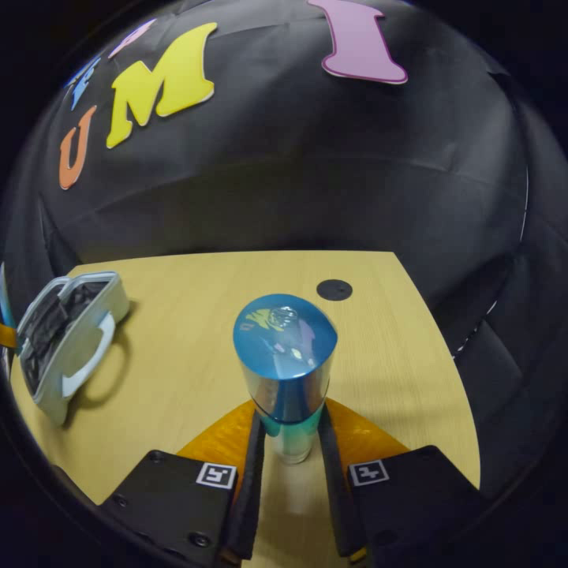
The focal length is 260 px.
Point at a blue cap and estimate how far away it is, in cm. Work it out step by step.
Pixel: (285, 334)
Edges: (235, 347), (328, 367)
Apparent span = √((328 − 235)² + (367 − 347)²) = 95 px
Physical span ≈ 3.0 cm
Depth = focal length × physical span ÷ apparent span = 260 × 3.0 ÷ 95 = 8.2 cm
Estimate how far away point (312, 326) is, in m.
0.082
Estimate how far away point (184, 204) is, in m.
0.538
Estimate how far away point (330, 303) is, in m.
0.394
